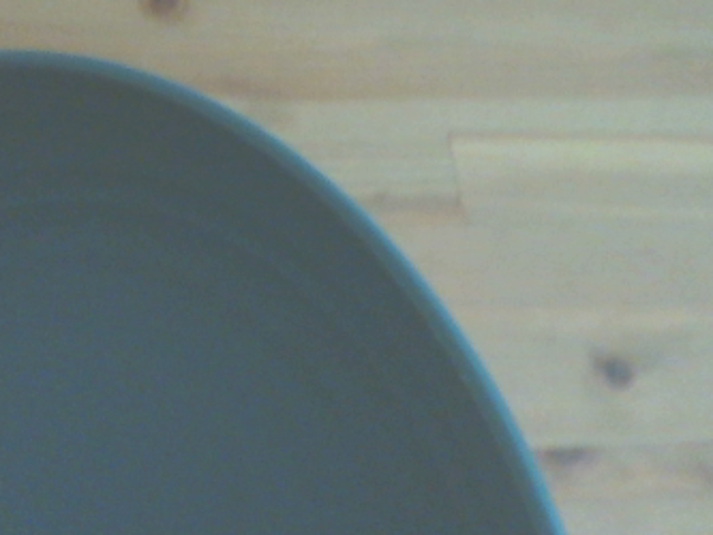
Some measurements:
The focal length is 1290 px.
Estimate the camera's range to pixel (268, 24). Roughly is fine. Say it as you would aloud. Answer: Fifty-six centimetres
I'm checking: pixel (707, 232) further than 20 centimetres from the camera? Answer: Yes
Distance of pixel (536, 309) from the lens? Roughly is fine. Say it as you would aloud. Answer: Fifty-four centimetres
